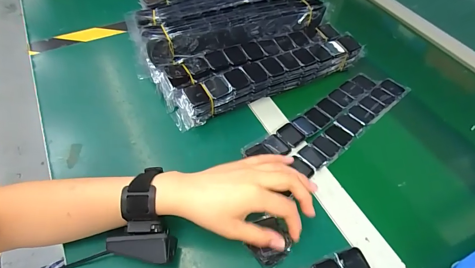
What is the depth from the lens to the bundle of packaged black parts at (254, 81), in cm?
49.6
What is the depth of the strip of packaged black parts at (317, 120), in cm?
46.6
